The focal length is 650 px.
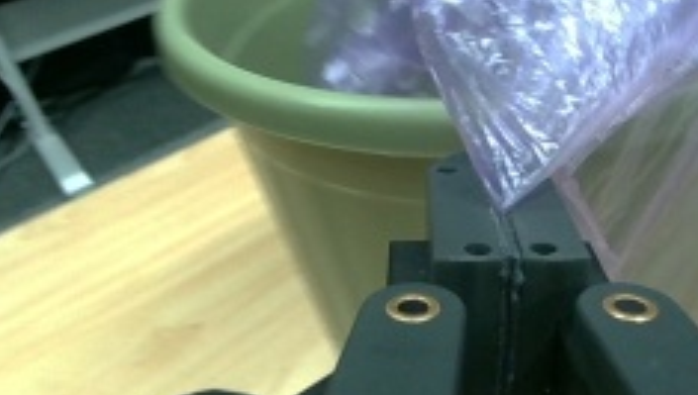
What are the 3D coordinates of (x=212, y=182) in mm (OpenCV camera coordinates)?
(-97, -11, 483)

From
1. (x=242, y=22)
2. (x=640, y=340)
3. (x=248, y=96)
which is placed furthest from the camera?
(x=242, y=22)

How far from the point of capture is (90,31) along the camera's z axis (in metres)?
1.914

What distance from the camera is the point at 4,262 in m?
0.448

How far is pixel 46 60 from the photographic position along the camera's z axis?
6.714 feet

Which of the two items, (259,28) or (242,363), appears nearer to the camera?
(259,28)

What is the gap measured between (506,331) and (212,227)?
37.5 cm

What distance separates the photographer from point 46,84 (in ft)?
6.785

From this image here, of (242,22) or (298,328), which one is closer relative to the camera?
(242,22)

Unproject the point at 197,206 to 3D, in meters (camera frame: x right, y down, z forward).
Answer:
(-0.102, 0.006, 0.461)

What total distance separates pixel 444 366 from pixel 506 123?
0.049m

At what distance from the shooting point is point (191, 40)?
7.25 inches

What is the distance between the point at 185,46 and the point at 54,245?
320 mm

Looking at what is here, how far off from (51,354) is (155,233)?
0.102 meters

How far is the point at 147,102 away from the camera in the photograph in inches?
82.61

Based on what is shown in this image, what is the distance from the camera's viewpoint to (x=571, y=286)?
3.08 inches

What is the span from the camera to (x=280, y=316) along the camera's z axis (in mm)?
365

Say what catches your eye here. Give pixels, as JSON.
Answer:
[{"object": "bag", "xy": [634, 7]}, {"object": "pot", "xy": [292, 93]}]
